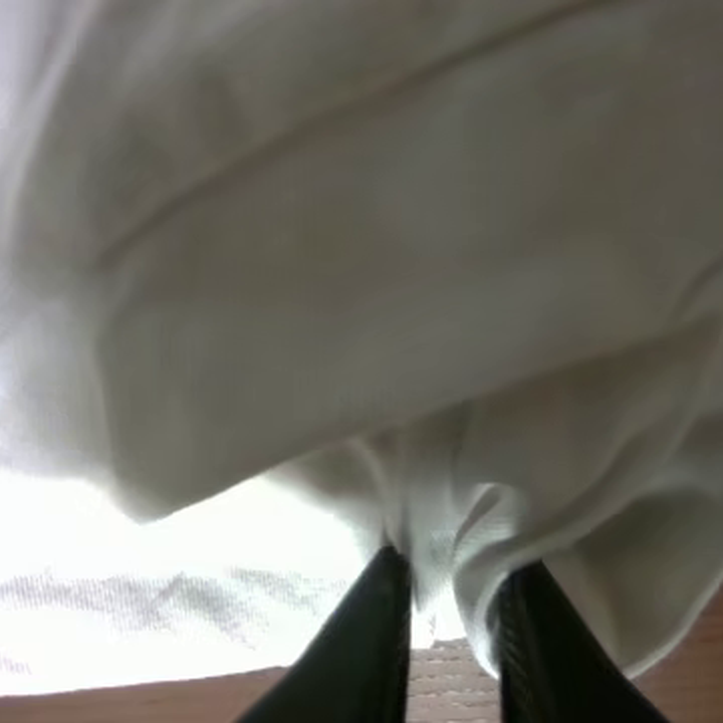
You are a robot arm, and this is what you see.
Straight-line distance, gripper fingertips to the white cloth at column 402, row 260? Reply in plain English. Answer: The straight-line distance between the gripper tips and the white cloth at column 402, row 260 is 51 millimeters.
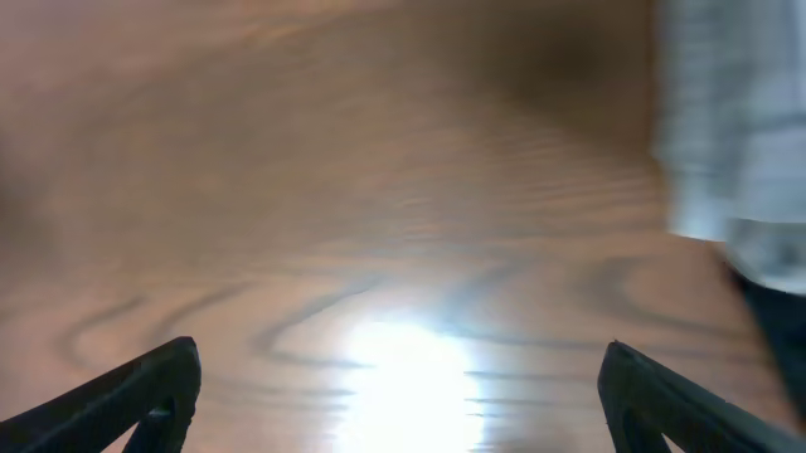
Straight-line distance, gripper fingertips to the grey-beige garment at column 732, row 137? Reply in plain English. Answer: The straight-line distance between the gripper tips and the grey-beige garment at column 732, row 137 is 201 millimeters.
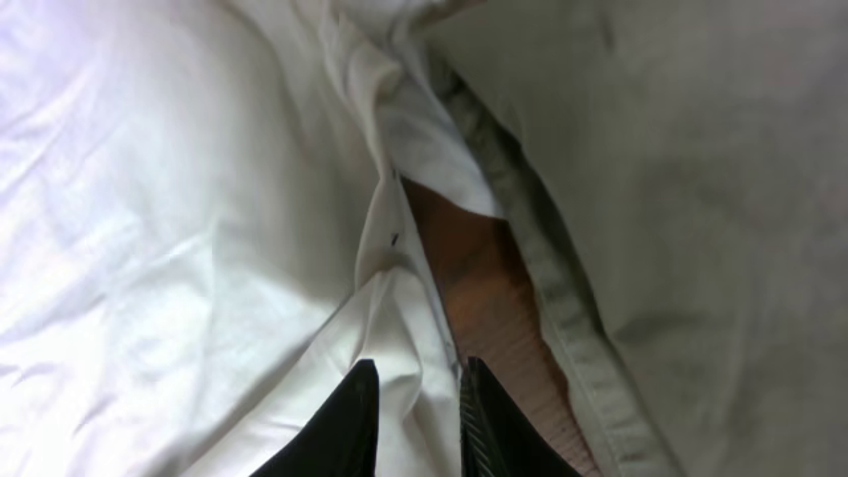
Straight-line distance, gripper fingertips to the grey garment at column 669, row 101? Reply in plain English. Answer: The straight-line distance between the gripper tips and the grey garment at column 669, row 101 is 92 millimeters.
